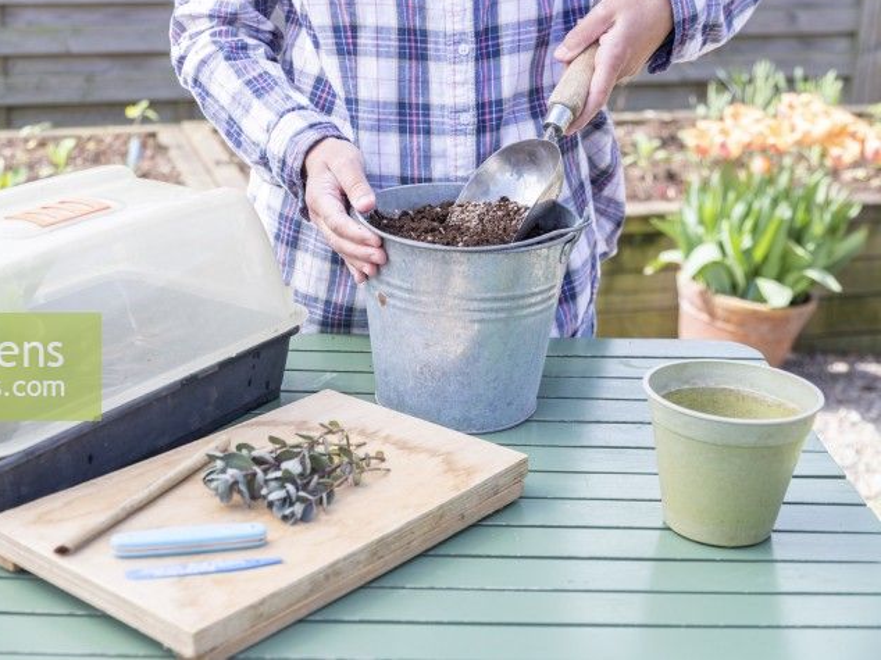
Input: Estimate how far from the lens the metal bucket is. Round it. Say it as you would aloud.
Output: One hundred sixty-three centimetres.
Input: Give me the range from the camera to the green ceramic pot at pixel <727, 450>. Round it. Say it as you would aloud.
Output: One hundred forty-nine centimetres.
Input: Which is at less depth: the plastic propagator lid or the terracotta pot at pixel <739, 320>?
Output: The plastic propagator lid.
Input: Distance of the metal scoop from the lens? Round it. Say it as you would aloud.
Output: One hundred seventy-one centimetres.
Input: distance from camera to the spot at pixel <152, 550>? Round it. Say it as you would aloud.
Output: One hundred forty-four centimetres.
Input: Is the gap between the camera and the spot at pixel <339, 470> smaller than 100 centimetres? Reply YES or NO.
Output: NO.
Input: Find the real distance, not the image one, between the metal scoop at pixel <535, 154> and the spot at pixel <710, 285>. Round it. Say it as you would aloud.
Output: One hundred sixty-nine centimetres.
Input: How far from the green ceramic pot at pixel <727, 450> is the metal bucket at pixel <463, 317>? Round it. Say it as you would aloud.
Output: Twenty-five centimetres.
